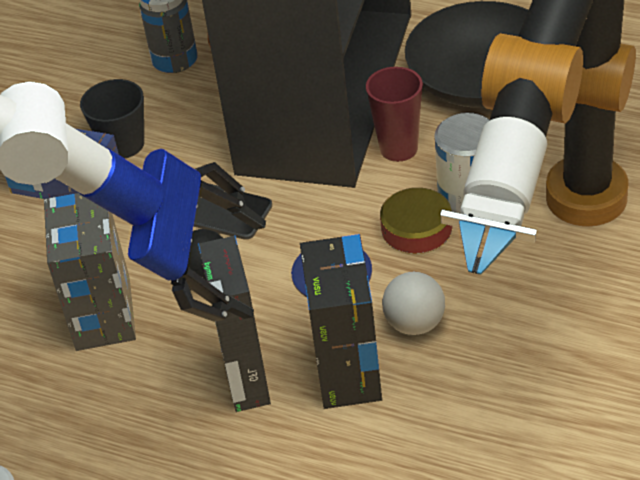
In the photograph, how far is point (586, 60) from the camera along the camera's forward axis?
164.8 centimetres

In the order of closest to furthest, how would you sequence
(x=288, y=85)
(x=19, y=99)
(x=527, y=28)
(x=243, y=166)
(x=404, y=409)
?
(x=19, y=99), (x=527, y=28), (x=404, y=409), (x=288, y=85), (x=243, y=166)

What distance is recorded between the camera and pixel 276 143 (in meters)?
1.86

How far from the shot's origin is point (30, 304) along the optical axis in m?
1.80

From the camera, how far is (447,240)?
180.7cm

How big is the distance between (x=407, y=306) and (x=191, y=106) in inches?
20.21

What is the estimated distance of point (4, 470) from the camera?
5.211 ft

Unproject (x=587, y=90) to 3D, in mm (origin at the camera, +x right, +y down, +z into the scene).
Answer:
(293, -164, 1662)

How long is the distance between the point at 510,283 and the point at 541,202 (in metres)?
0.14

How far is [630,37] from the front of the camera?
6.680 feet

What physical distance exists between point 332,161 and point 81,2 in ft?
1.84

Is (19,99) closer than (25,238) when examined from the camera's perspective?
Yes

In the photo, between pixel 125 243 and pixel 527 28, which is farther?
pixel 125 243

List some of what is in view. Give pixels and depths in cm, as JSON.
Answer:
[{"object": "ball", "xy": [413, 303], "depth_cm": 166.0}, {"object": "box", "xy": [235, 328], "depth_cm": 156.1}]

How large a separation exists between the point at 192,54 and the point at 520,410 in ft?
2.40

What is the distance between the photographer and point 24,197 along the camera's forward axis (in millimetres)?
1929

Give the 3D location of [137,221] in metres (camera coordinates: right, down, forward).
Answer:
(-0.155, -0.016, 1.294)

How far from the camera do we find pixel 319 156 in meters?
1.86
